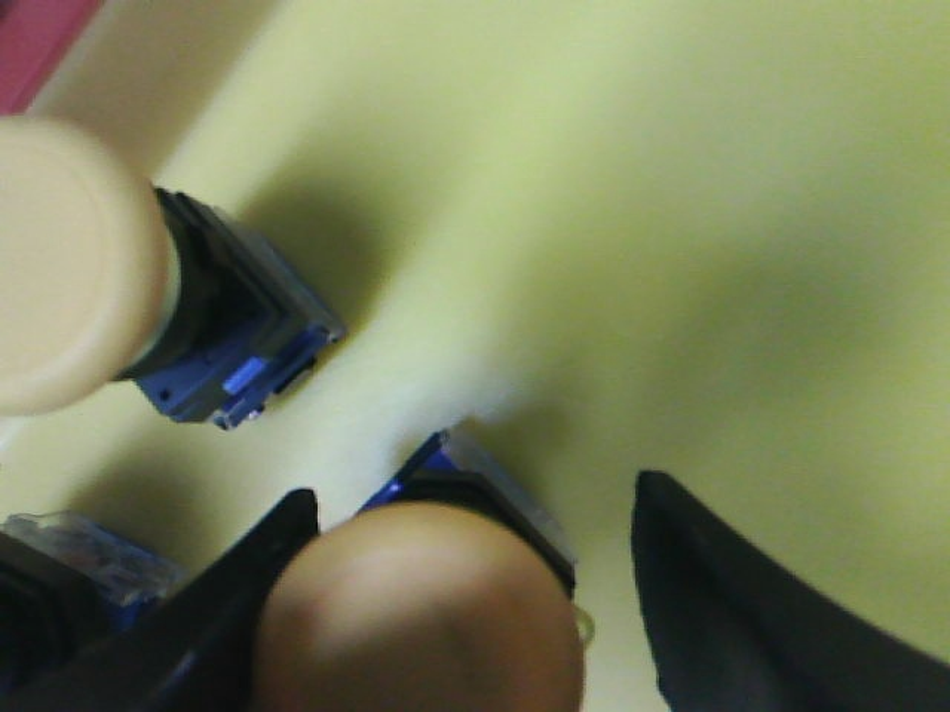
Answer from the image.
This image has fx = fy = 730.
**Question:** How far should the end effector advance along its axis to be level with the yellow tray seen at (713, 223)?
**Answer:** 5.9cm.

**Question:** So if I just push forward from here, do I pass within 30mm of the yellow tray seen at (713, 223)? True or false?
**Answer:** False.

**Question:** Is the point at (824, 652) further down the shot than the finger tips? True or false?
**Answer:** True.

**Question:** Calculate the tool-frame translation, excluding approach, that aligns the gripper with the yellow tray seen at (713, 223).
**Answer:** 4.9cm right; 3.9cm up.

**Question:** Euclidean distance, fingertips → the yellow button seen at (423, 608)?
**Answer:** 4.1cm.

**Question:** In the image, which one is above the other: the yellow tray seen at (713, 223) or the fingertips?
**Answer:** The yellow tray seen at (713, 223).

